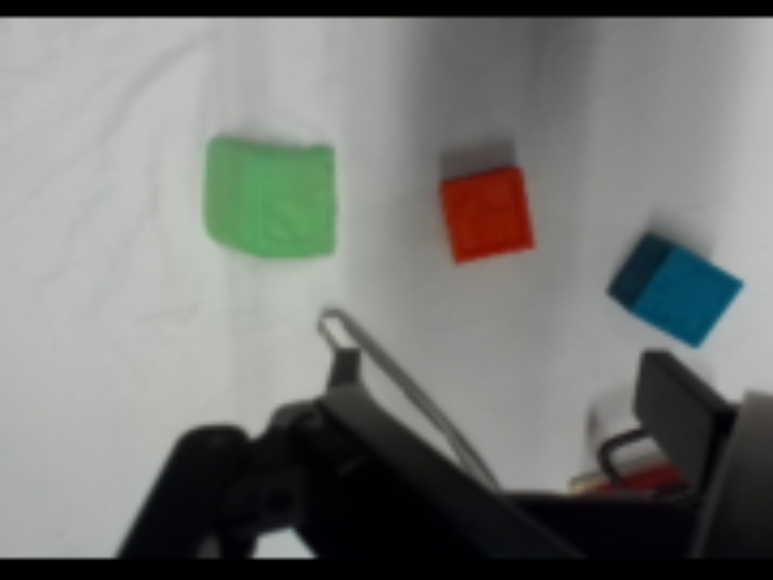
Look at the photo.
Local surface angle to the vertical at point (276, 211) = 53 degrees
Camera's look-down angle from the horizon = 76 degrees
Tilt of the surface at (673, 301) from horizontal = 1 degree
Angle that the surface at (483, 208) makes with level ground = 1 degree
